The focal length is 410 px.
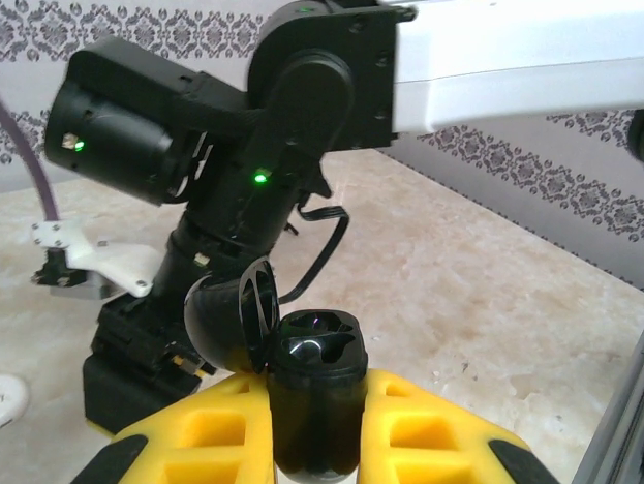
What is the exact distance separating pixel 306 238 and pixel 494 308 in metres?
0.275

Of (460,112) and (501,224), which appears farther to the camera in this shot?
(501,224)

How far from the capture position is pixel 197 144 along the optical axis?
20.7cm

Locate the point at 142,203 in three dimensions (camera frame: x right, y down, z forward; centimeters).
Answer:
(-26.6, -5.7, 59.5)

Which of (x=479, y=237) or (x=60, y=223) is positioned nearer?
(x=60, y=223)

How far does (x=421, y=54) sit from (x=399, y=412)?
0.153 m

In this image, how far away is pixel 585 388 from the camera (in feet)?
1.494

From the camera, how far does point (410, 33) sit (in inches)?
6.63

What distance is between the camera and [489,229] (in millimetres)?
721

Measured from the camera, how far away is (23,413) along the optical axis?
32.2 cm

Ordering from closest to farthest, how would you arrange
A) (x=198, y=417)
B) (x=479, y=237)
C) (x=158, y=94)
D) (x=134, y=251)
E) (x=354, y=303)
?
(x=198, y=417) < (x=158, y=94) < (x=134, y=251) < (x=354, y=303) < (x=479, y=237)

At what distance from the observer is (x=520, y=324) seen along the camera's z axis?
0.525 m

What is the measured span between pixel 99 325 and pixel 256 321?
17.1cm

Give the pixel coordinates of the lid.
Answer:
(231, 323)

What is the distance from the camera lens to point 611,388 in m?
0.463

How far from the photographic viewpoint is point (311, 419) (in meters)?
0.075

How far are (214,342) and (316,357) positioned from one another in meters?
0.021

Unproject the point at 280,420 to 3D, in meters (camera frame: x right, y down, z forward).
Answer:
(-0.008, 0.034, 0.077)

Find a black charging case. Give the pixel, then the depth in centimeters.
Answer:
(316, 391), 7.3 centimeters
